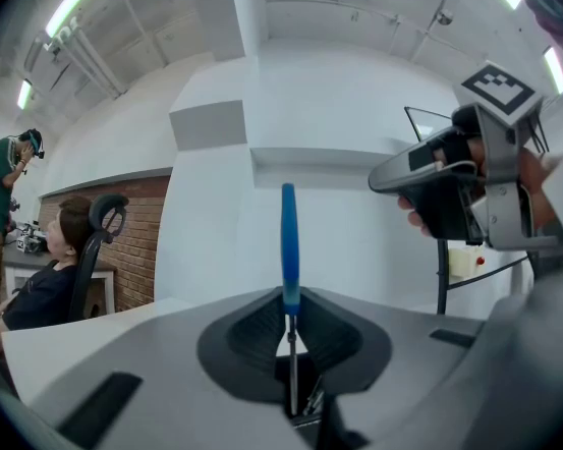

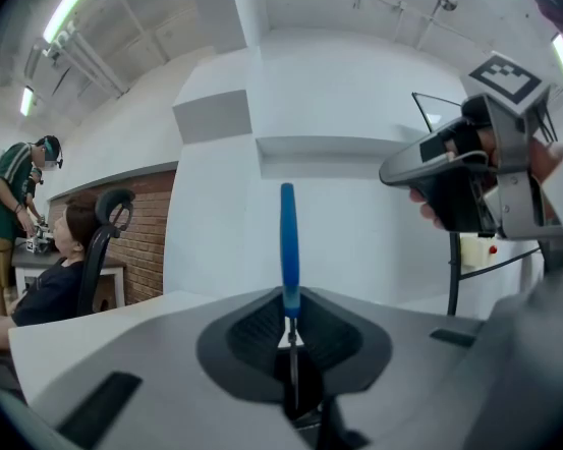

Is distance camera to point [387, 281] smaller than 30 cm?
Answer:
No.
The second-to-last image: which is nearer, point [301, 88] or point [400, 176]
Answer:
Point [400, 176].
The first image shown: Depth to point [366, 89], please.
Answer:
Roughly 74.7 cm.
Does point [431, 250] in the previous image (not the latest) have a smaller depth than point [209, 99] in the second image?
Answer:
No.
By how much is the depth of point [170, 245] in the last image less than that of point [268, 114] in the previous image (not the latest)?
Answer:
11.3 cm.
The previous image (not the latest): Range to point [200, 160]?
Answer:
Roughly 67.0 cm.
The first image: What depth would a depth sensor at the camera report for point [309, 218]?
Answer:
Roughly 76.5 cm.
